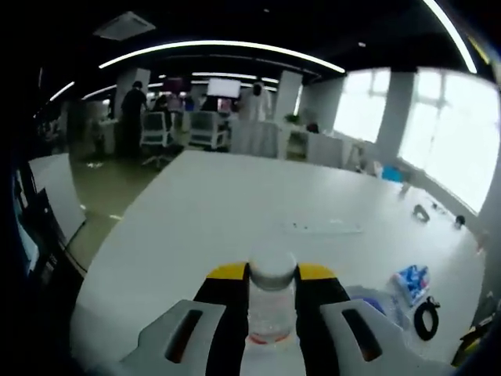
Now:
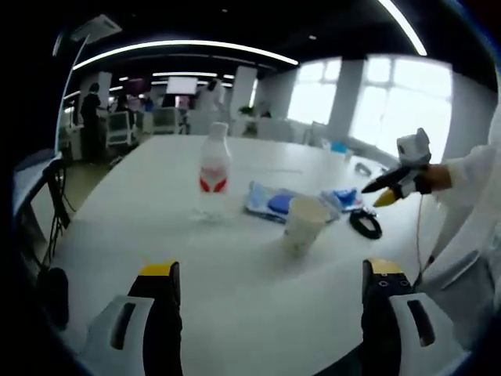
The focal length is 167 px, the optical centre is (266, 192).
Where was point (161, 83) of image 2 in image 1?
[202, 82]
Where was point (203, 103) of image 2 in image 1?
[247, 108]
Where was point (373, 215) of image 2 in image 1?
[436, 306]
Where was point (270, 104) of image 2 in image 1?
[316, 113]
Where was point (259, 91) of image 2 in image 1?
[304, 98]
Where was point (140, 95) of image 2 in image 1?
[181, 93]
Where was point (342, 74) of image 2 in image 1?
[391, 86]
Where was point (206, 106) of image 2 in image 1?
[250, 111]
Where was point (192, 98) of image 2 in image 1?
[235, 101]
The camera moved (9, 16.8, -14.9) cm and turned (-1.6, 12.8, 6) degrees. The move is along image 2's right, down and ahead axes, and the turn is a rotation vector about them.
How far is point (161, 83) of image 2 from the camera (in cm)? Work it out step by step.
In image 1: (202, 82)
Lens distortion: too large to triangulate
Depth by eye ~ 383.5 cm
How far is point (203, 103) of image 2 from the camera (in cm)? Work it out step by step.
In image 1: (247, 108)
Lens distortion: too large to triangulate
Depth by eye ~ 224.1 cm
